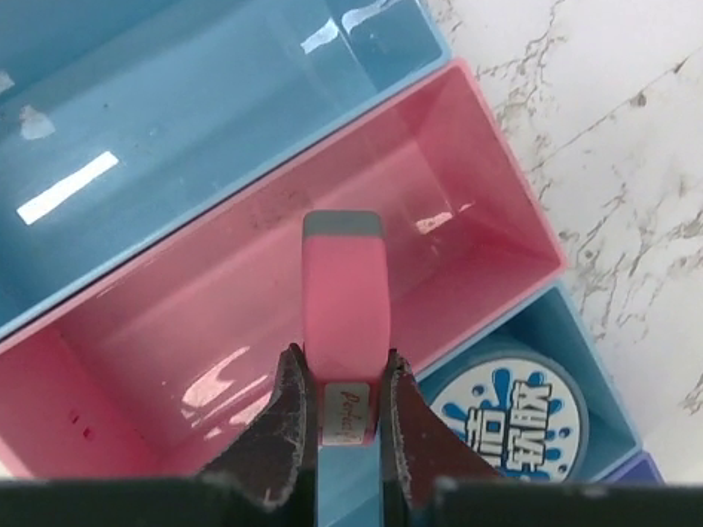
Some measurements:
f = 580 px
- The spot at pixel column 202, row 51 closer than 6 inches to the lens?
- no
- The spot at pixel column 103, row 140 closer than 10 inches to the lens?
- yes
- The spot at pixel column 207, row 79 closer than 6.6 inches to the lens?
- no
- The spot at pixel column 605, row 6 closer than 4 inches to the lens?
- no
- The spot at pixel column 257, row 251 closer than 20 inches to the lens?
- yes
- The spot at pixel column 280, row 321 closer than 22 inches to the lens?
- yes
